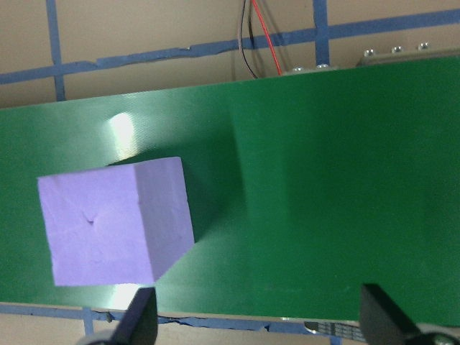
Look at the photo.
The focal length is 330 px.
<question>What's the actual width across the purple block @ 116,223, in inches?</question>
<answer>3.2 inches</answer>
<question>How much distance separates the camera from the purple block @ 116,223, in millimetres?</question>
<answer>163 millimetres</answer>
